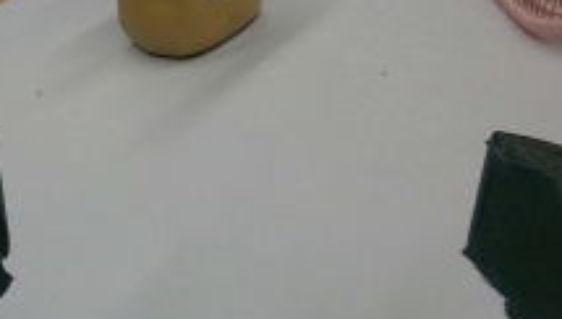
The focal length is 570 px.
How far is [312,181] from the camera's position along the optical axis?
224 mm

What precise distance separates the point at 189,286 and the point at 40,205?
0.08m

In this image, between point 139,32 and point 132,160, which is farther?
point 139,32

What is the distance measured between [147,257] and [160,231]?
1.3 centimetres

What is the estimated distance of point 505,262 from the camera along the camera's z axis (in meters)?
0.10

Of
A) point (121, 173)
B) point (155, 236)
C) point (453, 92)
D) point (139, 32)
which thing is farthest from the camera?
point (139, 32)

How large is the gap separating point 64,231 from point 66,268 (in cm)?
2.0

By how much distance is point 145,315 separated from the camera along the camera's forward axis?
0.588 feet

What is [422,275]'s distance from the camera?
0.19m

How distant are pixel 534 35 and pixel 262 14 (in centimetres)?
14.5

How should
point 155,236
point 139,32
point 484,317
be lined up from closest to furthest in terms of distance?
1. point 484,317
2. point 155,236
3. point 139,32

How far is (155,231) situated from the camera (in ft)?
0.69

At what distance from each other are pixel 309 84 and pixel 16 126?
0.15 meters

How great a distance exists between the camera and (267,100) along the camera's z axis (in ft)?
0.89

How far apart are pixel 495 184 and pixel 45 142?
222 millimetres

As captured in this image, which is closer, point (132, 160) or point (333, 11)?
point (132, 160)

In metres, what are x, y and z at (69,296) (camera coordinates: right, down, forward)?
(-0.074, 0.048, 0.188)

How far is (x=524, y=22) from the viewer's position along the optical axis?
11.73 inches

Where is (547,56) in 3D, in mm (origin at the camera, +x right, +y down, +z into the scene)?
(120, -47, 280)

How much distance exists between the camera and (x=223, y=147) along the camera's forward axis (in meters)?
0.25

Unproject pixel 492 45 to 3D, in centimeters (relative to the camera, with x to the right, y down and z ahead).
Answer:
(10.0, -5.4, 29.1)

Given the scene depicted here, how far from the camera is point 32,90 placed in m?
0.30

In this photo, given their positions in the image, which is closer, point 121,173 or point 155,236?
point 155,236
